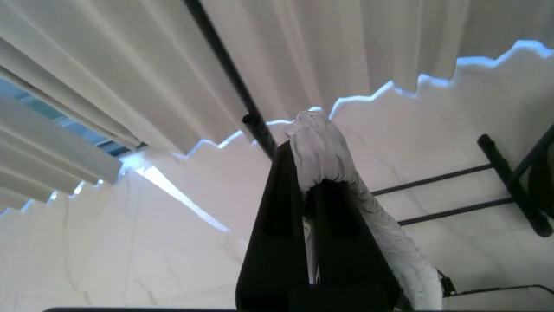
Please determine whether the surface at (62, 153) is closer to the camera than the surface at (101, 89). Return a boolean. false
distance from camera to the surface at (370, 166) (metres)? 1.24
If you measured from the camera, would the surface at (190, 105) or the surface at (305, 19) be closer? surface at (305, 19)
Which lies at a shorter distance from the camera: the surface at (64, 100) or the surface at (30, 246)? surface at (64, 100)
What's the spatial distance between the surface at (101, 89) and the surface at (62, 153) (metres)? 0.47
